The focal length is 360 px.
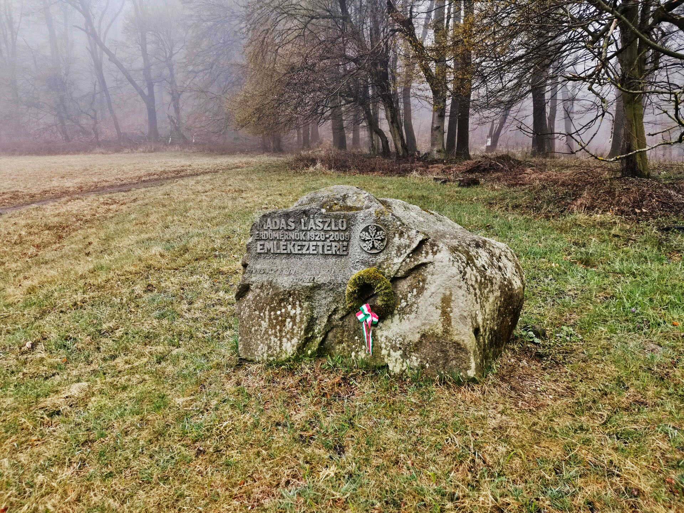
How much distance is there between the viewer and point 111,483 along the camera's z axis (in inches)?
91.7

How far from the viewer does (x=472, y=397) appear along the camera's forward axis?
2.76 m

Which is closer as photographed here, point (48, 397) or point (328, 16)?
point (48, 397)

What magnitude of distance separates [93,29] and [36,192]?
36.4 meters

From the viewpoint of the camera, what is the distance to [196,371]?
11.3ft

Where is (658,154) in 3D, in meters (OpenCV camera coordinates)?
(26.99, -8.73, 30.50)

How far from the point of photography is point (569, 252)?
215 inches

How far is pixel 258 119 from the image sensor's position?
16.9 meters

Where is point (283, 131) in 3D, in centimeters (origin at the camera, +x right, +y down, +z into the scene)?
(-335, -716, 2058)

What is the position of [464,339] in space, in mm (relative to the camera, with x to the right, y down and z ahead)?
(974, 661, 2855)

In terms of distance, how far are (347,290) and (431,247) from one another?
0.83 metres

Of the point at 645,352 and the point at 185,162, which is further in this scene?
the point at 185,162

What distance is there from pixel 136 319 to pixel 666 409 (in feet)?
17.6

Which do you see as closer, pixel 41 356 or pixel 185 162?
pixel 41 356

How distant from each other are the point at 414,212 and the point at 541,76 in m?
8.05

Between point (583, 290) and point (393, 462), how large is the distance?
3.35 metres

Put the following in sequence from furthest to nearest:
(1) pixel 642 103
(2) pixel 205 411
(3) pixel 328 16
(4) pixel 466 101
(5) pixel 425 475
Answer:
1. (3) pixel 328 16
2. (4) pixel 466 101
3. (1) pixel 642 103
4. (2) pixel 205 411
5. (5) pixel 425 475

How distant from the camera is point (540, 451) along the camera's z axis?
227cm

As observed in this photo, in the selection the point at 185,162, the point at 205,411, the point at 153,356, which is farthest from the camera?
the point at 185,162

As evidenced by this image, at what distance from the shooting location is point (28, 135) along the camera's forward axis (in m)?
42.7

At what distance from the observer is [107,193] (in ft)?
47.8

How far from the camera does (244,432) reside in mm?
2662

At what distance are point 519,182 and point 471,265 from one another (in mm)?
8297
